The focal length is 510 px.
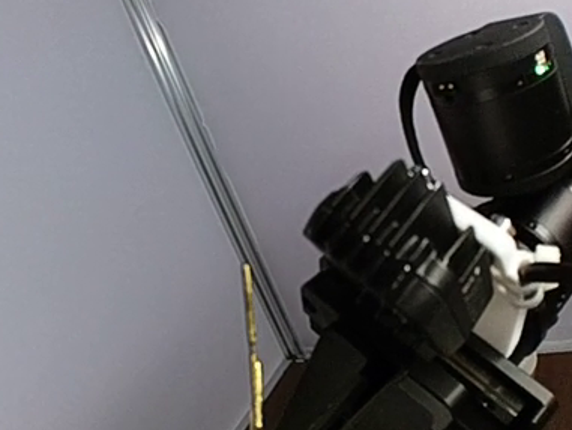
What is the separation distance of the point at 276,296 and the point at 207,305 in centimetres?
17.2

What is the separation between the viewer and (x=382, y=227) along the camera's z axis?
98 millimetres

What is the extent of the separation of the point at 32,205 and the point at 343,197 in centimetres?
64.4

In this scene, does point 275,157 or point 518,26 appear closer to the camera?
point 518,26

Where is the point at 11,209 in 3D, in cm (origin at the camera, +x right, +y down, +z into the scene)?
(-36.7, -0.7, 60.8)

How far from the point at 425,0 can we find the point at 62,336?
27.21 inches

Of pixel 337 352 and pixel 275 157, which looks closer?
pixel 337 352

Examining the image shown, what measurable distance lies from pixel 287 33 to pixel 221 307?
0.499 meters

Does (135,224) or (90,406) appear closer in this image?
(90,406)

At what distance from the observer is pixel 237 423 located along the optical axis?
0.902 metres

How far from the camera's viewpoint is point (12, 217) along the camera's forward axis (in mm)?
609

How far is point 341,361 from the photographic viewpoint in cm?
15.8

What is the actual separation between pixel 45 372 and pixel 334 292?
587 mm

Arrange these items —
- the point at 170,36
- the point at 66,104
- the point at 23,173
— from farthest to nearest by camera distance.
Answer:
the point at 170,36 > the point at 66,104 > the point at 23,173

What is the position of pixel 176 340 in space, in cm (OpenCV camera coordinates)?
(-18.3, 21.1, 81.8)

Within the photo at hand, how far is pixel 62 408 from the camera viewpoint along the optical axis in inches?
24.35

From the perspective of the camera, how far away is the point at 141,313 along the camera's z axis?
77.0 cm

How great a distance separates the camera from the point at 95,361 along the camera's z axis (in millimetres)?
681

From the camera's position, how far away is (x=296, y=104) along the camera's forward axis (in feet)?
2.676

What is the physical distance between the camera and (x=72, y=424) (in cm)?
62.8

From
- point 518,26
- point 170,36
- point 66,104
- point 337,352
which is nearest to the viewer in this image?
point 337,352

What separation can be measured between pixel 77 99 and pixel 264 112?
311 millimetres

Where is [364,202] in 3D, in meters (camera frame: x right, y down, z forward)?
(0.016, -0.003, 0.100)
